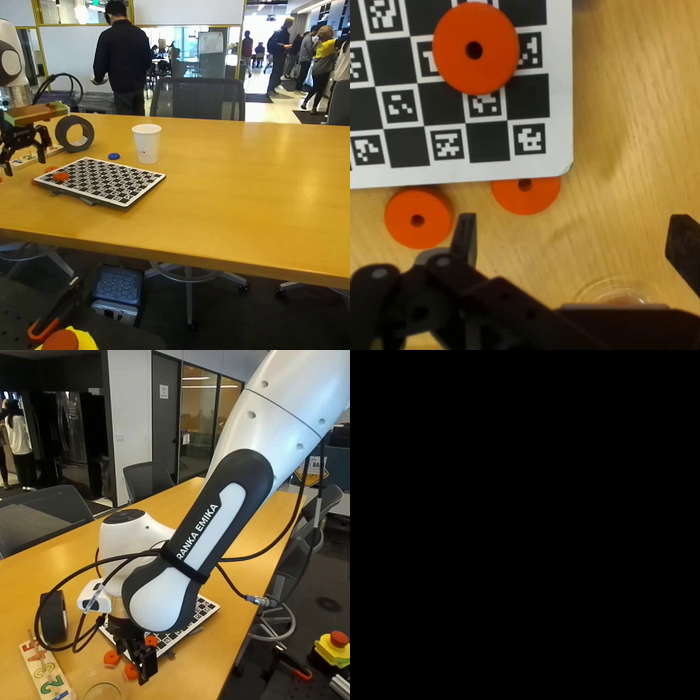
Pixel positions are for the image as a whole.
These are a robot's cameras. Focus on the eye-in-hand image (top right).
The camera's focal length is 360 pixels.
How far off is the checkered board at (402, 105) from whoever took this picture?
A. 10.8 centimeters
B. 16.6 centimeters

B

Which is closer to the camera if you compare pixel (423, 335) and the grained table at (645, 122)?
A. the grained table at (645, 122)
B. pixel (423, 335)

A

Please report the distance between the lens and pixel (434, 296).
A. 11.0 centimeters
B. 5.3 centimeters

A

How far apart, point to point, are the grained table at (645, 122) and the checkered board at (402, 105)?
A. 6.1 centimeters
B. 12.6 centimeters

B

